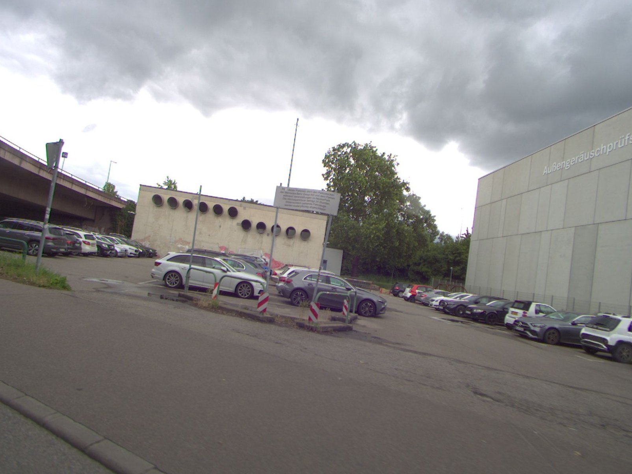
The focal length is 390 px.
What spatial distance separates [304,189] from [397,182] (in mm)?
40814

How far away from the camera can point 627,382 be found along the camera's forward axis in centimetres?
1040

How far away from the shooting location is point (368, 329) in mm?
11972

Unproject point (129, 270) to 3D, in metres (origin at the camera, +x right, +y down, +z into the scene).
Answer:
(-9.63, 1.65, 19.69)

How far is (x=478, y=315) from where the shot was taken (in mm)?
21589

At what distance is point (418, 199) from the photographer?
52.2m

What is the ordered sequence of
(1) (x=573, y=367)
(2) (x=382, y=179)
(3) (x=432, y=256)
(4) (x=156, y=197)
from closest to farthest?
(1) (x=573, y=367) < (4) (x=156, y=197) < (2) (x=382, y=179) < (3) (x=432, y=256)

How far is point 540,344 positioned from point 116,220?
182ft

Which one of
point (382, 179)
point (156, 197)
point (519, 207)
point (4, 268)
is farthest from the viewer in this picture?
point (382, 179)

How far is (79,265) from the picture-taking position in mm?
17660

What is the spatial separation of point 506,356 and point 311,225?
97.4ft

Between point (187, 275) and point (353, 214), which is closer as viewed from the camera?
point (187, 275)

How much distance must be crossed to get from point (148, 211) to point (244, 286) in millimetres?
27065

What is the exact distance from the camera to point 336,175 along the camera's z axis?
51692mm

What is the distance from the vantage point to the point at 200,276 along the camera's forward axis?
15.0 metres

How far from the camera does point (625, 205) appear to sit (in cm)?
2956

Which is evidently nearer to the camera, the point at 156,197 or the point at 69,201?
the point at 156,197

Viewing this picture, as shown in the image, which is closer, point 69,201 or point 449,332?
point 449,332

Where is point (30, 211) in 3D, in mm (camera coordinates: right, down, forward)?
(-41609, -3573, 55100)

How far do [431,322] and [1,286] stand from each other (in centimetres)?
1509

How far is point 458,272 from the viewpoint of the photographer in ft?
230

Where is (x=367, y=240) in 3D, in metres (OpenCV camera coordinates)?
(6.07, 0.47, 46.63)

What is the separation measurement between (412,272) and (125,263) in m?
57.5
